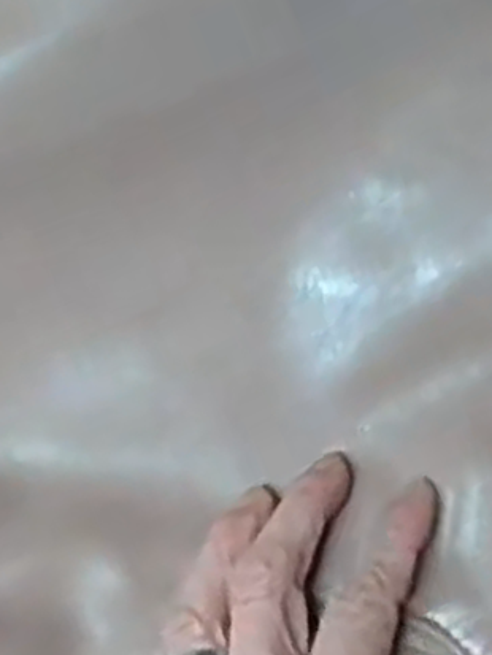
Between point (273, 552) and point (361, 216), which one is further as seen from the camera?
point (361, 216)

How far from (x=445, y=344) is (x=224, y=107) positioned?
10.2 cm

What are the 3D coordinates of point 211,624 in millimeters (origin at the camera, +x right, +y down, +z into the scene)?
(-9, 81, 313)

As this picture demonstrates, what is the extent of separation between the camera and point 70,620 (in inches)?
13.12

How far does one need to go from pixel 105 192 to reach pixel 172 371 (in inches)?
2.35

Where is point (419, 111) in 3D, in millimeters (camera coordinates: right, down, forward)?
(56, -69, 353)

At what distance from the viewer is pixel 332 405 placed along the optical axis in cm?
35.6

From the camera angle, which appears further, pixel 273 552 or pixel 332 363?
pixel 332 363

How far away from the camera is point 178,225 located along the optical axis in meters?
0.353

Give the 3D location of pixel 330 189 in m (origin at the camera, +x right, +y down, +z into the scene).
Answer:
(0.027, -0.044, 0.356)

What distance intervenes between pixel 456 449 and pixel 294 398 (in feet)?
0.174

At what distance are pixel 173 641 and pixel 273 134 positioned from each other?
0.154m

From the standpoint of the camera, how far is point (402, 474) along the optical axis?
34.5 centimetres

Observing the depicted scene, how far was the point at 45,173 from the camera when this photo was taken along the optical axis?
1.118 ft

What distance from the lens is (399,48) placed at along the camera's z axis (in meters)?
0.350

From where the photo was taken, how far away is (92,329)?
351 millimetres

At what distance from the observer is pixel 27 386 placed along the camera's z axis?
1.139 ft

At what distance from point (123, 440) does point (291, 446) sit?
0.172ft

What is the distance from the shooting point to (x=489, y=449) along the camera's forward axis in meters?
0.342

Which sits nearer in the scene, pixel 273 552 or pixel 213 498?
pixel 273 552

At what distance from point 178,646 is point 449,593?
0.080m
